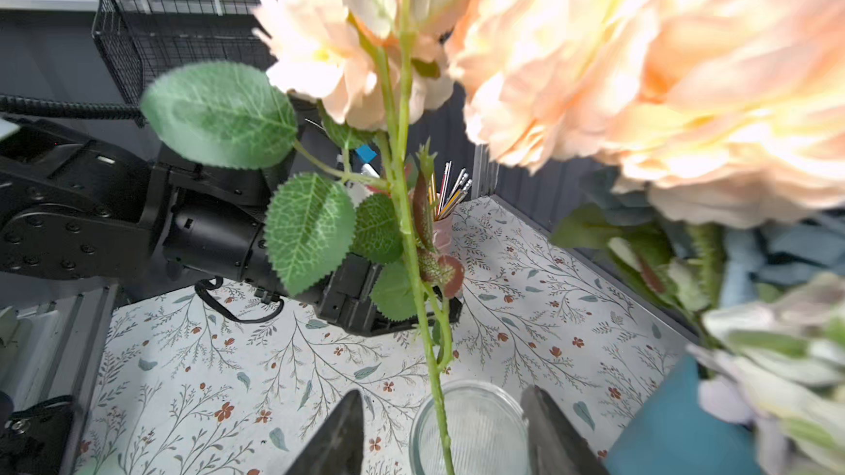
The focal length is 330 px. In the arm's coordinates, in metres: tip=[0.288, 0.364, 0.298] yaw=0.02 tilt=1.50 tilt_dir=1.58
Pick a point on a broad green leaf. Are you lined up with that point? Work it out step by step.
Broad green leaf: at (215, 110)
Spot straight below the gripper: below the image
Offset right in the image ≈ -0.082 m
Offset up in the image ≈ 0.059 m
Image right, in the arm's axes = (cos(yaw), sin(yaw)) = (cos(0.02), sin(0.02)) = (1.000, 0.020)
Image up, in the arm's axes = (-sin(yaw), cos(yaw)) = (-0.020, 1.000)
Move = offset right · image right + offset up · image up = -0.082 · (1.000, 0.020) + 0.059 · (-0.020, 1.000) = (-0.083, 0.057) m
New position = tip + move = (0.288, 0.364) + (-0.083, 0.057) = (0.205, 0.421) m
Distance to move = √((-0.083)² + 0.057²) = 0.101 m
Lined up (within 0.02 m)? 0.101 ≥ 0.02, so no
